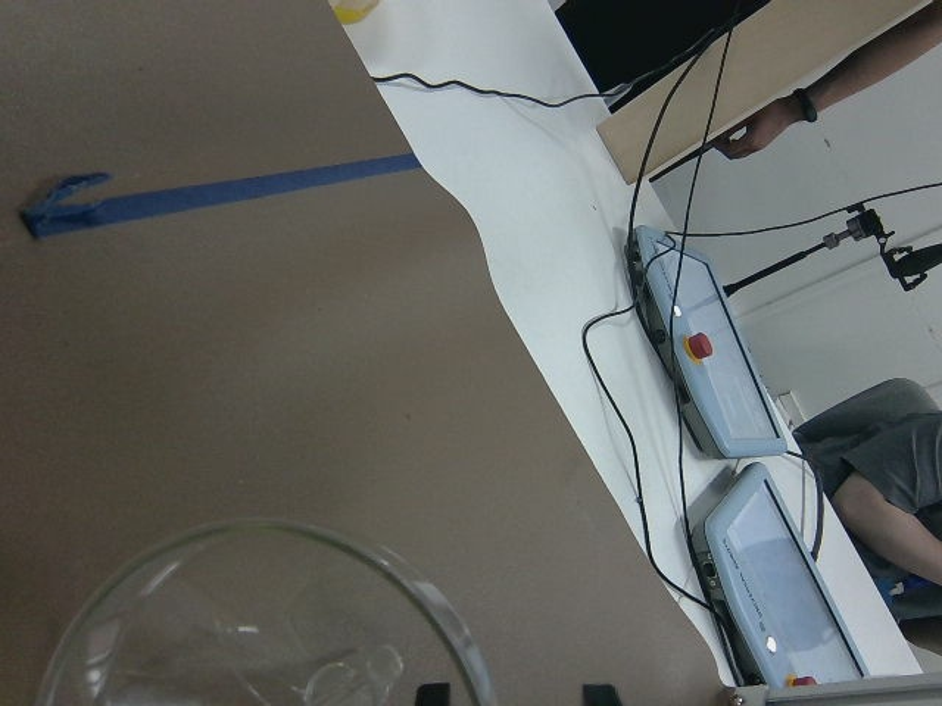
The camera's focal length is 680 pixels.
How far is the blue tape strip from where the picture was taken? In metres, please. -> The image puts the blue tape strip at a depth of 0.22m.
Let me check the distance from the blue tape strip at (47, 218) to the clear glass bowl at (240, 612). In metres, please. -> The blue tape strip at (47, 218) and the clear glass bowl at (240, 612) sit about 0.14m from each other.
